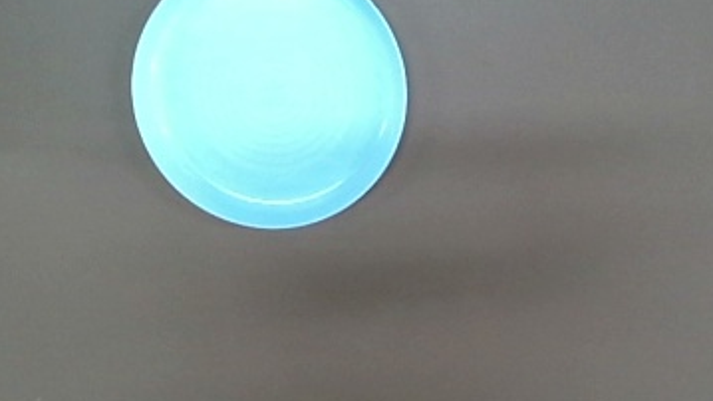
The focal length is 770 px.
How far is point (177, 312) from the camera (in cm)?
57.9
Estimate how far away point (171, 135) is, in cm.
54.0
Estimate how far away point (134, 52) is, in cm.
52.8
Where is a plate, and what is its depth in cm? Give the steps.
Position in the image: (269, 88)
Opposite edges: (132, 90), (406, 90)
Apparent size = 406 − 132 = 274 px
True size ≈ 18.8 cm
Distance = focal length × true size ÷ apparent size = 770 × 18.8 ÷ 274 = 52.8 cm
